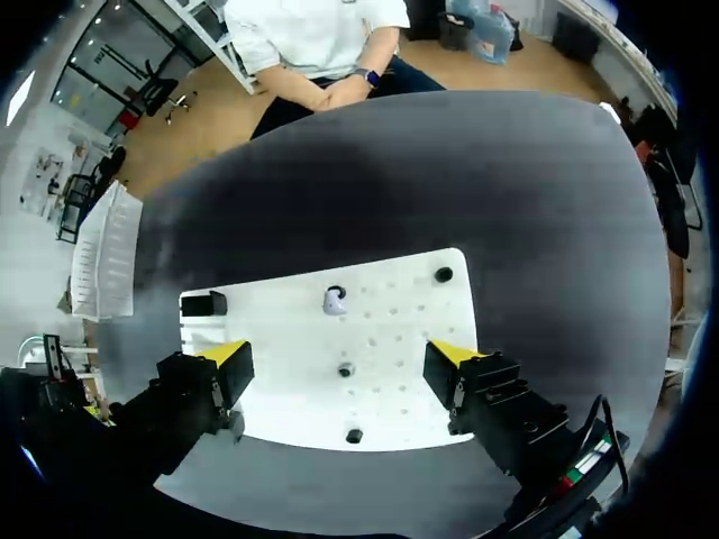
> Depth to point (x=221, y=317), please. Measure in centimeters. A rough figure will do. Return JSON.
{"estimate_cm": 21}
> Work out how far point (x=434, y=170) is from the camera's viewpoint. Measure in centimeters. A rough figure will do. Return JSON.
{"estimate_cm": 19}
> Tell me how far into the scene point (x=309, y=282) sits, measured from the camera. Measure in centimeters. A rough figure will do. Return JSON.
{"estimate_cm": 19}
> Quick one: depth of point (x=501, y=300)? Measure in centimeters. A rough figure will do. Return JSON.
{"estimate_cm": 16}
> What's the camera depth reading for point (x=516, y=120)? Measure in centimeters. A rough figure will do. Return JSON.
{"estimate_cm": 17}
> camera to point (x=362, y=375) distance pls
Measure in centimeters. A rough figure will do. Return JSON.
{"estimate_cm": 17}
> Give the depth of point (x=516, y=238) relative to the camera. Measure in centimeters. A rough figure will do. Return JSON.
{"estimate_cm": 16}
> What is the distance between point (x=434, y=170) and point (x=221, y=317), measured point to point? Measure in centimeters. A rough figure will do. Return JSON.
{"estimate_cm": 24}
